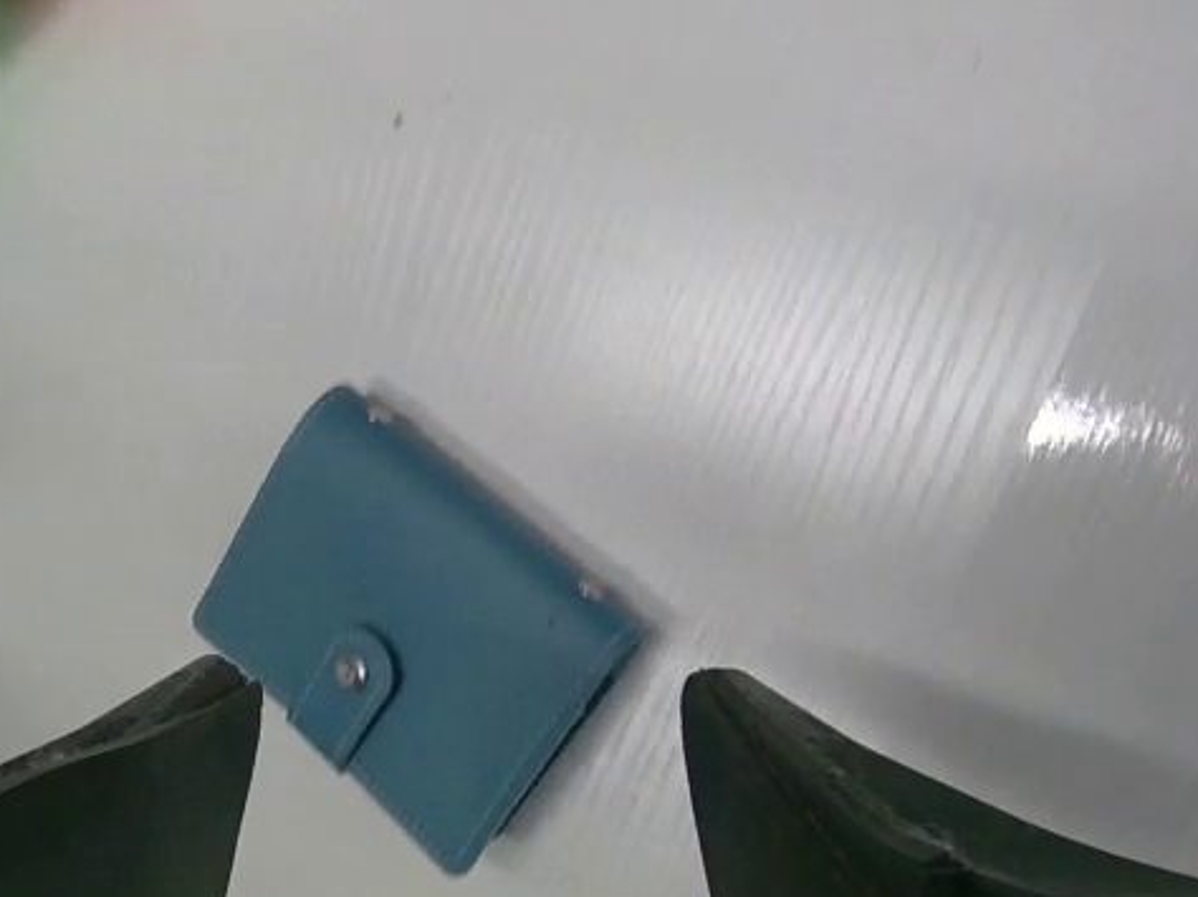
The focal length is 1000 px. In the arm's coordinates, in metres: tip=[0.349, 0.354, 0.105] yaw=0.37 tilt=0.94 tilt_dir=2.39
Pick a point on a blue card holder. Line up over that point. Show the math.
Blue card holder: at (428, 640)
Going straight down, the gripper lands at: (675, 620)
Gap right in the picture ≈ -0.054 m
Gap up in the picture ≈ -0.007 m
Picture right, in the arm's axes = (cos(yaw), sin(yaw)) = (cos(0.37), sin(0.37)) = (0.932, 0.362)
Picture up, in the arm's axes = (-sin(yaw), cos(yaw)) = (-0.362, 0.932)
Move = gap right · picture right + gap up · picture up = -0.054 · (0.932, 0.362) + (-0.007) · (-0.362, 0.932) = (-0.048, -0.026) m
Goal = tip + move = (0.349, 0.354) + (-0.048, -0.026) = (0.301, 0.328) m
Length of the move = √((-0.048)² + (-0.026)²) = 0.055 m
Lined up already (within 0.02 m)? 0.055 ≥ 0.02, so no
